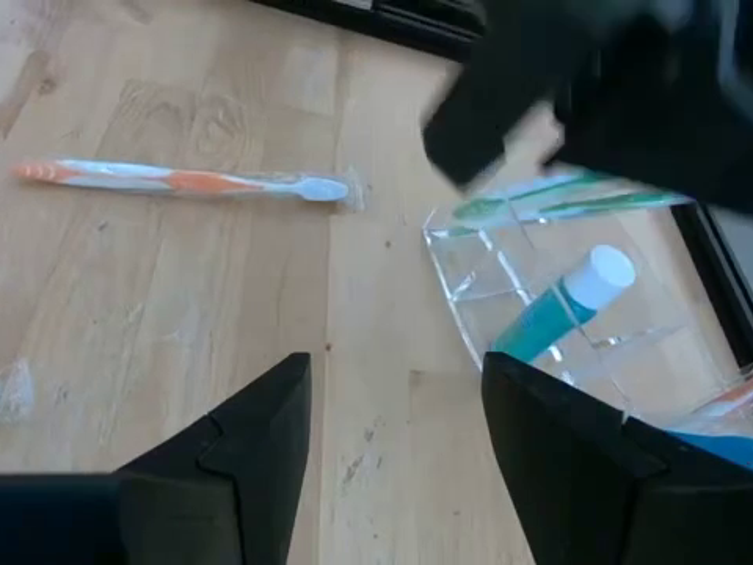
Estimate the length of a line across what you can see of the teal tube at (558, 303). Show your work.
Physical size ≈ 2.3 cm
Edge pixels: (546, 289), (579, 327)
Size in the image = √((579 - 546)² + (327 - 289)²) = 50 px
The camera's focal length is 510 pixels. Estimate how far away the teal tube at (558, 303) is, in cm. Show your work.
Distance from the camera = focal length · physical size / size in the image = 510 · 2.3 / 50 = 23.5 cm
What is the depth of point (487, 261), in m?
0.334
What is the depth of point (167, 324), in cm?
24.7
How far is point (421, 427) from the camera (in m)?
0.258
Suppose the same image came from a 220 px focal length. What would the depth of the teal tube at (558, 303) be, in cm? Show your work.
Distance from the camera = focal length · physical size / size in the image = 220 · 2.3 / 50 = 10.1 cm
